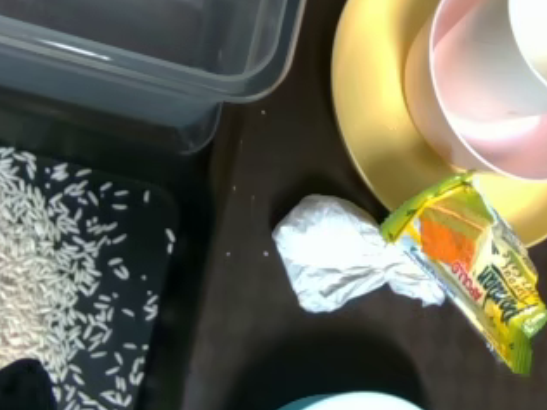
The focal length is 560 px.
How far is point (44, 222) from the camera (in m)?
0.25
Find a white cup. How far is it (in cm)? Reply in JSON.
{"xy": [535, 57], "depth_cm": 26.2}
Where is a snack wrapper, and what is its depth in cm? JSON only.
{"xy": [447, 227], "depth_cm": 27.6}
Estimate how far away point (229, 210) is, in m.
0.28
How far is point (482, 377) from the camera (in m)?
0.32
